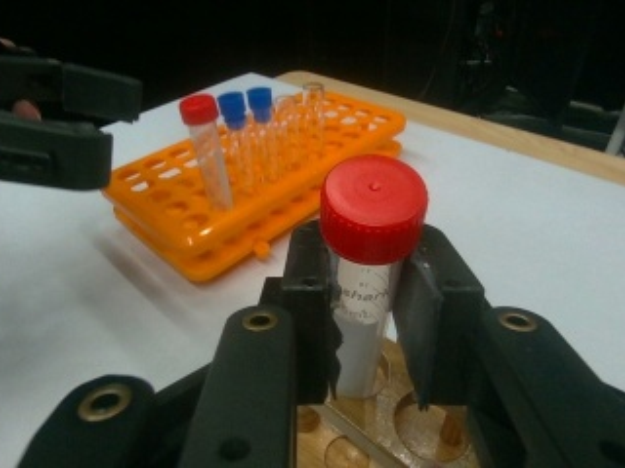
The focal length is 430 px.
estimated depth of the red cap located at <374, 207> (mm) ... 67
the wooden stand located at <368, 433> camera range (mm) ... 127
pixel <407, 429>-pixel <170, 28> closer to camera ... pixel <407, 429>
pixel <393, 20> depth from viewpoint (mm) ... 1440
greater camera distance (pixel <274, 324>, pixel <618, 383>) ... pixel <618, 383>
camera range to pixel <51, 398> (mm) ... 233
sensor-to-pixel <577, 53> distance (mm) ... 1404
